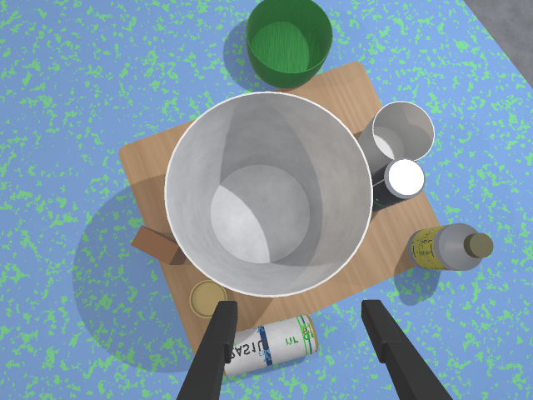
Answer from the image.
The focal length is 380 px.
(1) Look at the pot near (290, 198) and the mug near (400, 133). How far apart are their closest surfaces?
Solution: 3.0 inches.
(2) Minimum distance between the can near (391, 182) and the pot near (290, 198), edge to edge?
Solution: 1.8 inches.
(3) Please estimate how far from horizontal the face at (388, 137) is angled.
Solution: 0°.
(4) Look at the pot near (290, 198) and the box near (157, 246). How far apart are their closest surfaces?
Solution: 0.6 inches.
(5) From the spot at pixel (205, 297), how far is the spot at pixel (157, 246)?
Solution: 5.5 inches.
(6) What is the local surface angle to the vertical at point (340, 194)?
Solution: 10°.
